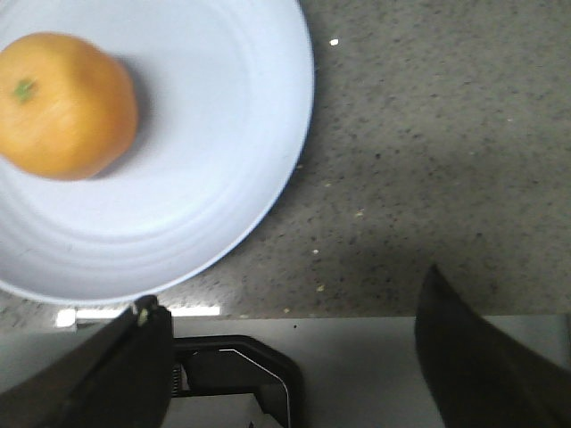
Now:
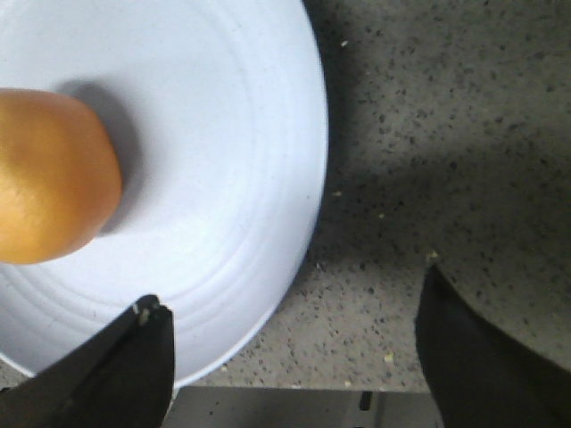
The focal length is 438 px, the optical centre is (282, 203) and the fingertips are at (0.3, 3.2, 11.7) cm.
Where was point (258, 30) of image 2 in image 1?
[263, 45]
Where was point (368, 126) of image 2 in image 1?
[326, 123]
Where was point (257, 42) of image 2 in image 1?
[261, 53]
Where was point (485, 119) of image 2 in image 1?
[400, 128]
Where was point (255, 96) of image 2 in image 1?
[252, 89]
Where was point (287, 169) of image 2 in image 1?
[270, 140]
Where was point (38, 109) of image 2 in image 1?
[99, 52]
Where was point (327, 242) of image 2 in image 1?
[287, 202]
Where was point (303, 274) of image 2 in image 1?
[265, 224]
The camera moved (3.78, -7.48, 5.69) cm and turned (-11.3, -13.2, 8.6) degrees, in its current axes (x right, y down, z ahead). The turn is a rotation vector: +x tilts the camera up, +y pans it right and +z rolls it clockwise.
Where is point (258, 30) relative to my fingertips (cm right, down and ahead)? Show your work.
In image 1: (263, 45)
Lens distortion: small
Without the rotation = (263, 45) rotated by (11.3, 13.2, -8.6) degrees = (335, -67)
Disparity in y = -67 - 30 = -97 px
Pixels from centre = -67 - 203 = -270 px
Depth = (focal length * move down - pixels from centre * move ahead) / disparity = (438 * (-7.48) - (-270) * 5.69) / (-97) = (-3276.24 - (-1536.3)) / (-97) = -1739.94 / (-97) = 17.9 cm
Right of the camera = (x - centre x) * depth / focal length = (258 - 282) * 17.9 / 438 = -1.0 cm
Down from the camera = (y - centre y) * depth / focal length = (30 - 203) * 17.9 / 438 = -7.1 cm
From the fingertips = (right, down, depth) - fingertips = (-1.0, -7.1, 17.9) - (0.3, 3.2, 11.7) = (-1.3, -10.3, 6.2) cm
Between the fingers? no
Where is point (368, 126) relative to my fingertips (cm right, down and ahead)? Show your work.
In image 1: (326, 123)
Lens distortion: small
Without the rotation = (326, 123) rotated by (11.3, 13.2, -8.6) degrees = (417, 8)
Disparity in y = 8 - 126 = -118 px
Pixels from centre = 8 - 203 = -195 px
Depth = (focal length * move down - pixels from centre * move ahead) / disparity = (438 * (-7.48) - (-195) * 5.69) / (-118) = (-3276.24 - (-1109.55)) / (-118) = -2166.69 / (-118) = 18.4 cm
Right of the camera = (x - centre x) * depth / focal length = (368 - 282) * 18.4 / 438 = 3.6 cm
Down from the camera = (y - centre y) * depth / focal length = (126 - 203) * 18.4 / 438 = -3.2 cm
From the fingertips = (right, down, depth) - fingertips = (3.6, -3.2, 18.4) - (0.3, 3.2, 11.7) = (3.3, -6.4, 6.7) cm
Between the fingers? no
